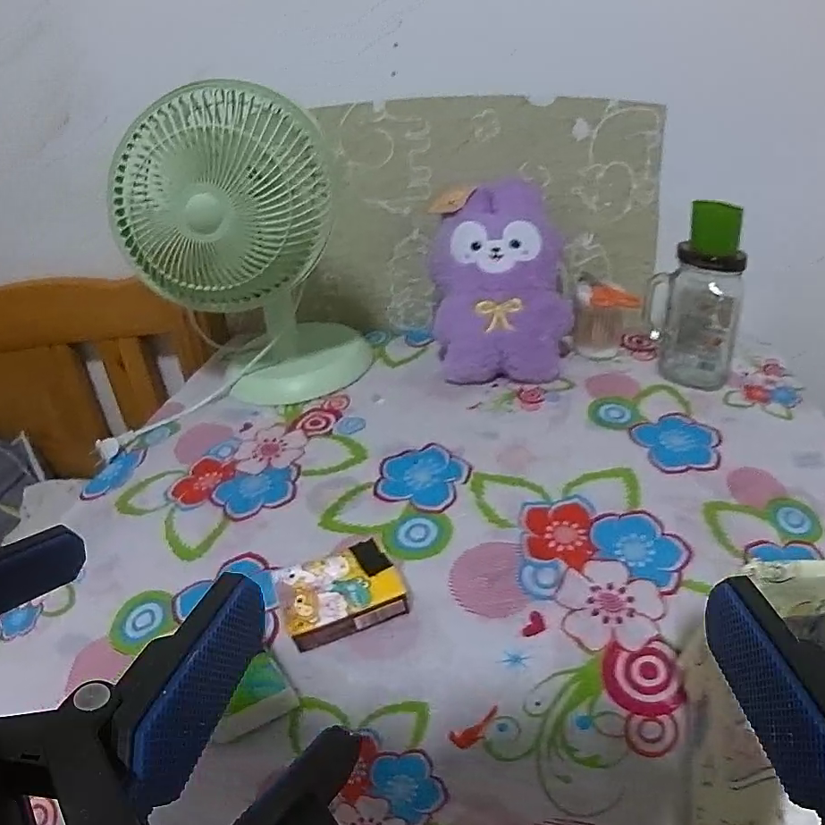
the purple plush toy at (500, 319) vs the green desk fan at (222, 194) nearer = The green desk fan
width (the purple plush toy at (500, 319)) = 0.126m
